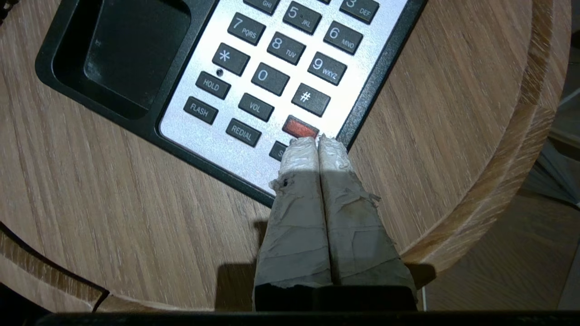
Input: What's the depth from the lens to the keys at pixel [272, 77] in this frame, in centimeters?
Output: The depth is 13 cm.
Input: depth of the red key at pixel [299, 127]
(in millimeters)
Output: 130 mm, roughly.
